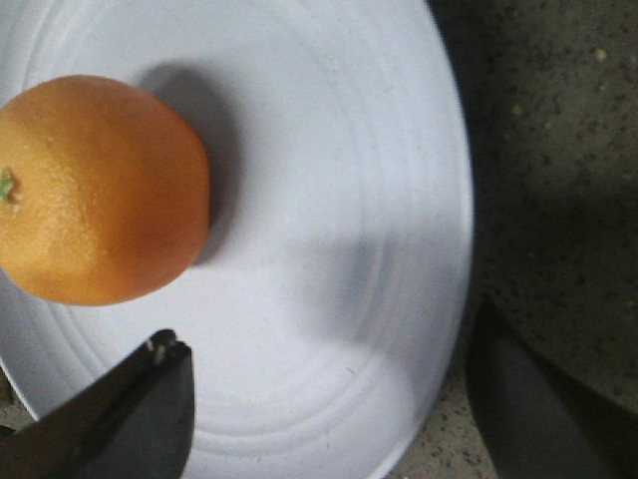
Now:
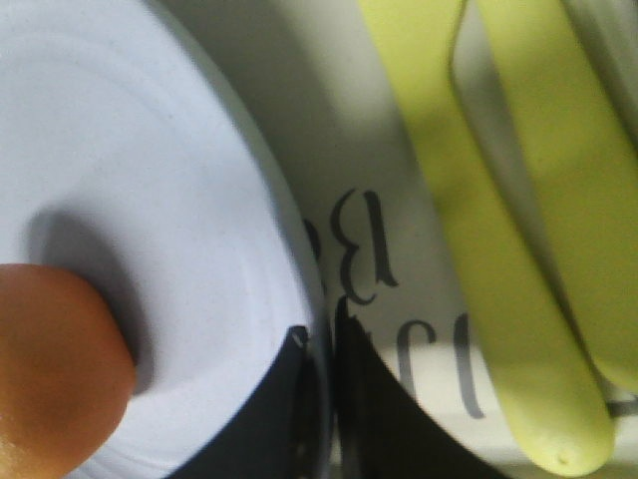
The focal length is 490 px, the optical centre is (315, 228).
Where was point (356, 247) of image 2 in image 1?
out of view
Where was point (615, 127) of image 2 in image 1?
out of view
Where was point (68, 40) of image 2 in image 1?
out of view
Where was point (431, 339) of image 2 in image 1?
out of view
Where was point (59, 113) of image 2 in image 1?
out of view
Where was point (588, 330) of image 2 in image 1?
out of view
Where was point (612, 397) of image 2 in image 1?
out of view
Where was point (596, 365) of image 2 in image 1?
out of view
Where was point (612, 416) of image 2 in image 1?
out of view
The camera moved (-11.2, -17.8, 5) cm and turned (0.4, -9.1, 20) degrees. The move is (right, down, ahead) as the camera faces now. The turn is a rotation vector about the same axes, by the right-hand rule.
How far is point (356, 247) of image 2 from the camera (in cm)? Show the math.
Same point in image 1: out of view, so can't triangulate
Depth: about 13.0 cm
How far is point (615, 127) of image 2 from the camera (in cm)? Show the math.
Same point in image 1: out of view, so can't triangulate
Depth: about 8.8 cm
